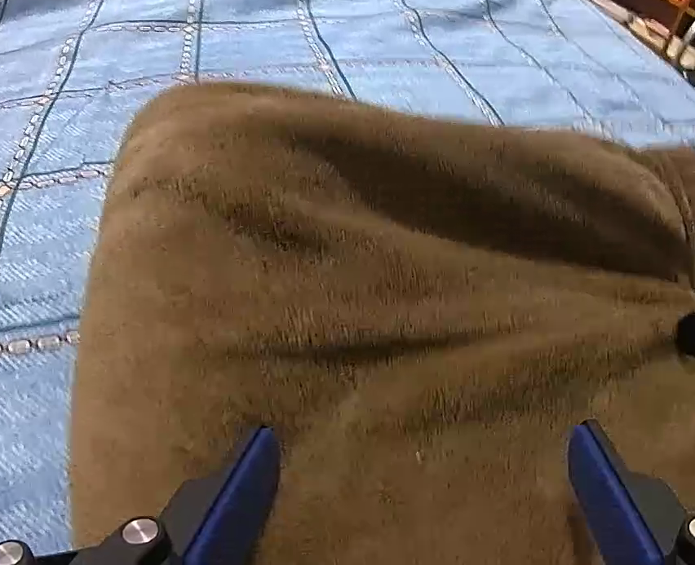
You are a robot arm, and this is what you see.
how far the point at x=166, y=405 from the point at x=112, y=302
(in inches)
1.6 in.

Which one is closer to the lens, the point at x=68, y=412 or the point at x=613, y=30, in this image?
The point at x=68, y=412.

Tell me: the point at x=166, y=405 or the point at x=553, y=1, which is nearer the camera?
The point at x=166, y=405.

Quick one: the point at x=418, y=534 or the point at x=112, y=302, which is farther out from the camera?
The point at x=112, y=302.

